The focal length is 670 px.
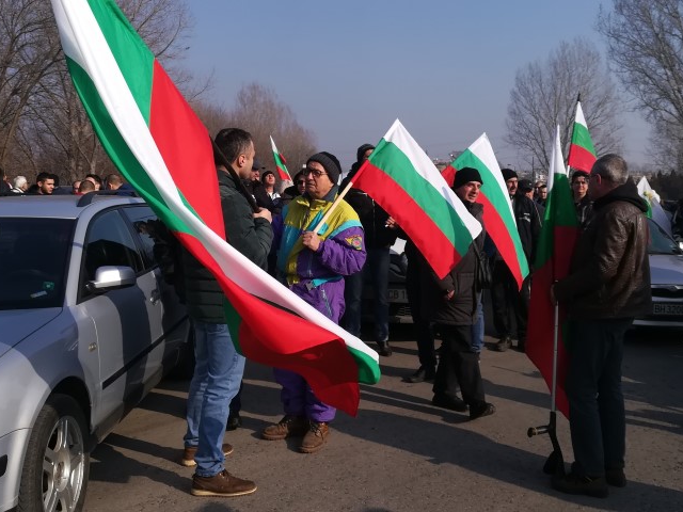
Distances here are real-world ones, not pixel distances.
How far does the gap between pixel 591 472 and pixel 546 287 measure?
1.13m

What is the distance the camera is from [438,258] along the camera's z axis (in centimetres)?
472

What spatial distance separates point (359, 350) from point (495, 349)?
4.66m

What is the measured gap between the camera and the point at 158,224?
5242 millimetres

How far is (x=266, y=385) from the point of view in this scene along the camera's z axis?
6180 mm

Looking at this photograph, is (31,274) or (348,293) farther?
(348,293)

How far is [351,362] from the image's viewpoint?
3.23 m

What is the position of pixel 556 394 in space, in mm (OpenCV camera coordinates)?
(1387, 892, 4315)

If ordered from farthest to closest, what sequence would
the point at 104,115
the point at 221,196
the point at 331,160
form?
1. the point at 331,160
2. the point at 221,196
3. the point at 104,115

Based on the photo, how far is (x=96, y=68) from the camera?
2.99 metres

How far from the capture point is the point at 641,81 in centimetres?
2806

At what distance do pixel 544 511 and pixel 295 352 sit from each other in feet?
5.74

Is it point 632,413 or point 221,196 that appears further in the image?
point 632,413

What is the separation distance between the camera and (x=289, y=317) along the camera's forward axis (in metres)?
3.17

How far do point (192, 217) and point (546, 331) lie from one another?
243 cm

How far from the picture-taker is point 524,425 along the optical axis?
5.11m

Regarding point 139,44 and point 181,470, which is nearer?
point 139,44

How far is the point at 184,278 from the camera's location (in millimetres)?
4029

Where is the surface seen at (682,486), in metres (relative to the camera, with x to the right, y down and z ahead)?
(2.06, 1.40, 4.02)

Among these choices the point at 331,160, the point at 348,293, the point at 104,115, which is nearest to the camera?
the point at 104,115

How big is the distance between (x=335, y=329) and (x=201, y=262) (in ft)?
2.57

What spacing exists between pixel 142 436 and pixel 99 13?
302 centimetres

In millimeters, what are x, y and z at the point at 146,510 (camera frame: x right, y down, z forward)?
(-1081, 1413, 3760)
